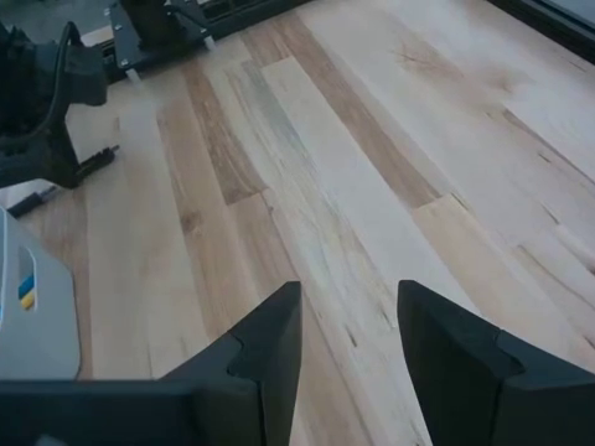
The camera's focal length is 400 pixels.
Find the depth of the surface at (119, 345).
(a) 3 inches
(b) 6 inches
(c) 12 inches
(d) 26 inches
c
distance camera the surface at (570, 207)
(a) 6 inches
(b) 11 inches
b
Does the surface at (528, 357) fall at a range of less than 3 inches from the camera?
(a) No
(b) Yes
b
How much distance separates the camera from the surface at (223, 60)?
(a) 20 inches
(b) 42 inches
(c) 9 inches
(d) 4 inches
a
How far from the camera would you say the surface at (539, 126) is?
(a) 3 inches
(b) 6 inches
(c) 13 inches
c
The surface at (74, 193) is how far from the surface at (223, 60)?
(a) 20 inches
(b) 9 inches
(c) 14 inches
b
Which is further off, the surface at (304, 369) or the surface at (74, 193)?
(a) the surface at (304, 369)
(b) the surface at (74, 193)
b
